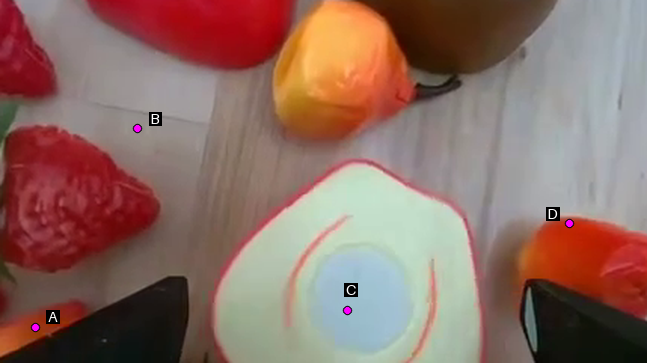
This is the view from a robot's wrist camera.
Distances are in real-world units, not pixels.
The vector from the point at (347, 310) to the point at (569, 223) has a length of 0.066 m.
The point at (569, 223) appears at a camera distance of 0.126 m.
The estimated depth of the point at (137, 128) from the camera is 0.126 m.
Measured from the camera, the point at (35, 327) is 0.102 m away.
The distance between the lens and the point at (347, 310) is 0.098 m.
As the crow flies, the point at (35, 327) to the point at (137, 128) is 0.053 m.
